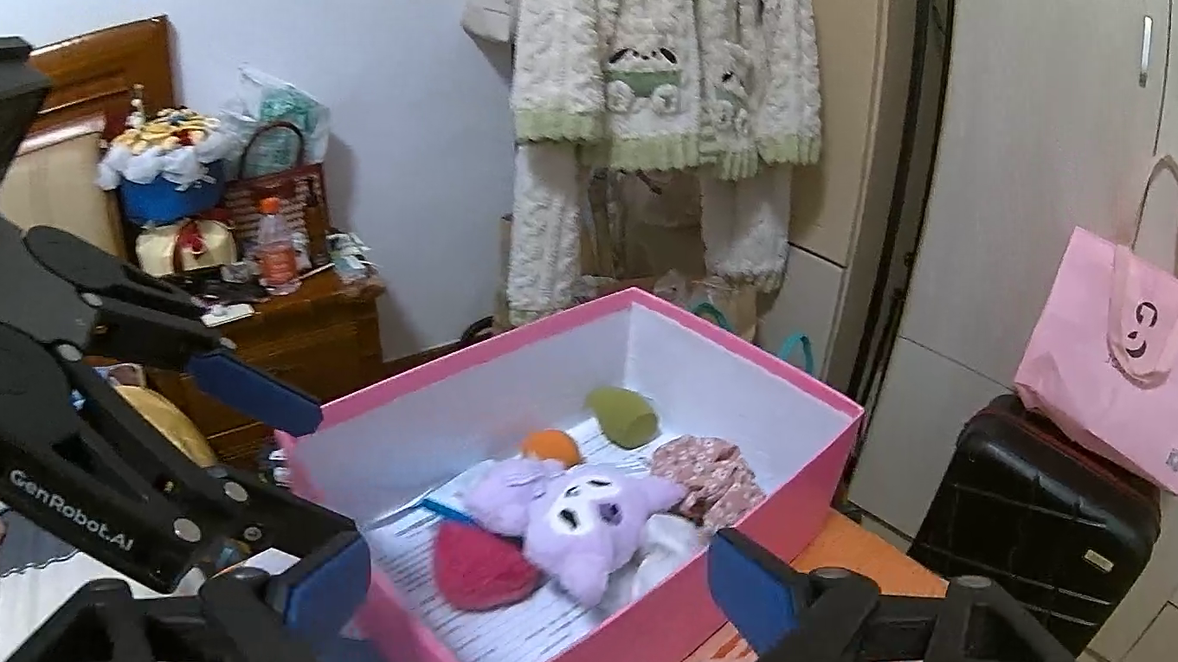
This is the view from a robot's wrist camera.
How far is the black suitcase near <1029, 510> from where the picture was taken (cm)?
Around 67.0 centimetres
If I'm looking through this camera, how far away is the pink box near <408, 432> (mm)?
Around 401 millimetres
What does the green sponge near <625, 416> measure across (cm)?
Around 4.0 centimetres
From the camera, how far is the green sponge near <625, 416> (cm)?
Around 48.5 centimetres
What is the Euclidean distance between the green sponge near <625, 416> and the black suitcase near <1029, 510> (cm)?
Around 63.6 centimetres
